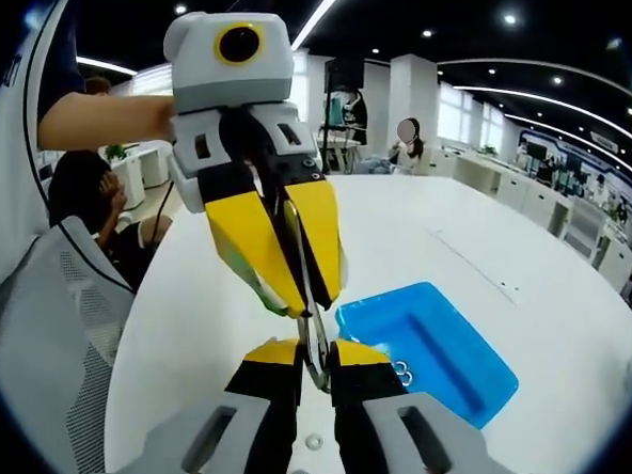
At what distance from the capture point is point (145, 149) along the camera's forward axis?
10.230ft

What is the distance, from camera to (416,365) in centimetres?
19.1

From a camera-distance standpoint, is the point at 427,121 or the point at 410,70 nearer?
the point at 410,70

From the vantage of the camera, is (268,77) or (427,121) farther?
(427,121)

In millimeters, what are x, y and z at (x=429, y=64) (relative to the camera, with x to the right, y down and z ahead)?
(2155, -3317, 2958)

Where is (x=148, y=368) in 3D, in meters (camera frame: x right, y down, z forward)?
(-0.181, 0.141, 0.161)

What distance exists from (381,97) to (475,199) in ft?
14.21

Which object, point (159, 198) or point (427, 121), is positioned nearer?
point (159, 198)

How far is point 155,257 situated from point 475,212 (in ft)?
2.79

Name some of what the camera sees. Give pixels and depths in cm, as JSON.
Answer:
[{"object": "container", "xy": [445, 352], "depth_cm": 19.5}]

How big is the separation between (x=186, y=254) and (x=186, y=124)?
12.37 inches

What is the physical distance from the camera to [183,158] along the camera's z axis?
87 millimetres

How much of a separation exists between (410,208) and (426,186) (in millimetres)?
308

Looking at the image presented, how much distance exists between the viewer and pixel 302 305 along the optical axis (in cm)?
6.7

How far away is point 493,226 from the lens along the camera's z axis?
1.672 feet

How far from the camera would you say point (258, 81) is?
113 millimetres

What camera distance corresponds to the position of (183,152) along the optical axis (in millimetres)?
90

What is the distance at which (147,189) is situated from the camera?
3.12 m
